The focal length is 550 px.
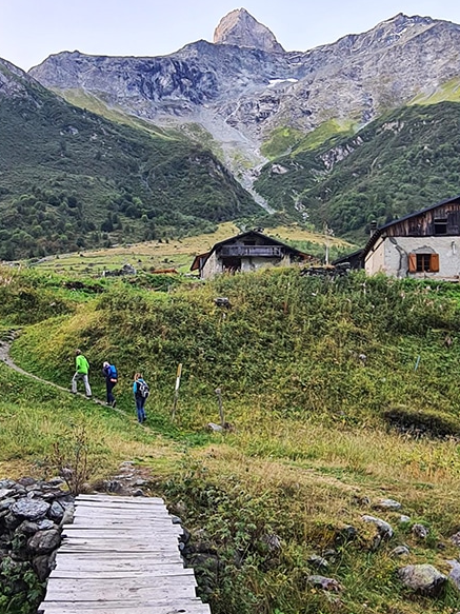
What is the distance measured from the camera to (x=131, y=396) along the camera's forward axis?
59.5 ft

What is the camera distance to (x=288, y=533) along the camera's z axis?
8187 millimetres

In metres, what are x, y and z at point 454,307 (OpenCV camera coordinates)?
(10.66, 0.06, 26.95)

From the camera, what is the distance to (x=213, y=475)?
9.50 meters

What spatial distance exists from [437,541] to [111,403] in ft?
36.2

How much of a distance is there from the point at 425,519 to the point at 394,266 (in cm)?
3401

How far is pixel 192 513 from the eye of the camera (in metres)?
8.18

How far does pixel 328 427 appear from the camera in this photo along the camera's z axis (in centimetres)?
1722

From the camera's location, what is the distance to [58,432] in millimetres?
11808

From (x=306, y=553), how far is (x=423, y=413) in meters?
11.8

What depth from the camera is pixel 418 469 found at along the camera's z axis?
12417 mm

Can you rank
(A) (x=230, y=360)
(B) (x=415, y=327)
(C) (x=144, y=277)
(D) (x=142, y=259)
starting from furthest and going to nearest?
(D) (x=142, y=259) → (C) (x=144, y=277) → (B) (x=415, y=327) → (A) (x=230, y=360)

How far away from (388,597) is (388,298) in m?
21.9

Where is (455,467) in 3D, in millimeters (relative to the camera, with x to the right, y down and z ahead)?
(5265, 3753, 12854)

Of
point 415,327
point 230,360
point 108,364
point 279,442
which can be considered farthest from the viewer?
point 415,327

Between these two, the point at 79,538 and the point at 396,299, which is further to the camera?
the point at 396,299

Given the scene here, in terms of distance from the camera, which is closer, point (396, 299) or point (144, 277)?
point (396, 299)

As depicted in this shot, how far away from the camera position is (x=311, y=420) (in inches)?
688

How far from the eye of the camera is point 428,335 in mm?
24995

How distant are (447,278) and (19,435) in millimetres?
36413

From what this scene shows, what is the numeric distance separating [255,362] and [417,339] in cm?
809

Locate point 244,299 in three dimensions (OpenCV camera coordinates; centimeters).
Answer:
(68, -31, 2633)

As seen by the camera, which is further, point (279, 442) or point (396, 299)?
point (396, 299)
